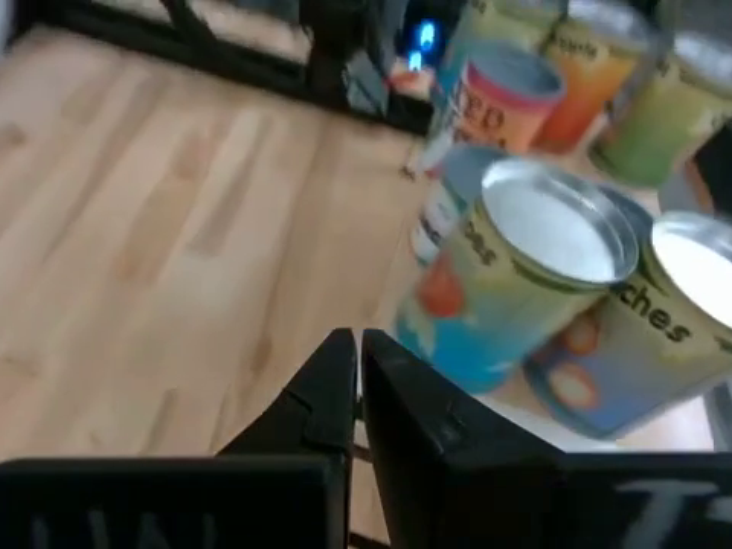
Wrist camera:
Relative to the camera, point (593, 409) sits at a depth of 25 cm.
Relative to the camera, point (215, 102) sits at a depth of 59 cm.
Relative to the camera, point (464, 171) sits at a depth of 28 cm.
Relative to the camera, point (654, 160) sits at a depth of 41 cm.
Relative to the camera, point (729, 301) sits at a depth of 20 cm.
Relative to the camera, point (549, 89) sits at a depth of 32 cm.
